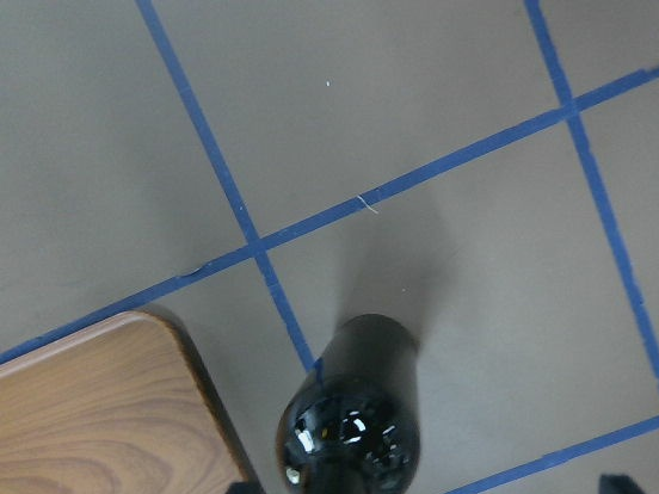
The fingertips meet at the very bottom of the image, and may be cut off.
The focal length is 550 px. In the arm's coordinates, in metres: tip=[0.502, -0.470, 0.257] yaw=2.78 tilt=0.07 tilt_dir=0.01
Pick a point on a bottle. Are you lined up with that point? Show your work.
Bottle: pixel (349, 430)
Where the gripper would land: (425, 323)
Gap right in the picture ≈ -0.035 m
Gap up in the picture ≈ -0.018 m
Picture right, in the arm's axes = (cos(yaw), sin(yaw)) = (cos(2.78), sin(2.78)) = (-0.935, 0.354)
Picture up, in the arm's axes = (-sin(yaw), cos(yaw)) = (-0.354, -0.935)
Move = gap right × picture right + gap up × picture up = -0.035 × (-0.935, 0.354) + (-0.018) × (-0.354, -0.935) = (0.039, 0.004) m
Target = tip + move = (0.502, -0.470) + (0.039, 0.004) = (0.541, -0.466) m
Length of the move = √(0.039² + 0.004²) = 0.039 m
Lined up (within 0.02 m)? 0.039 ≥ 0.02, so no
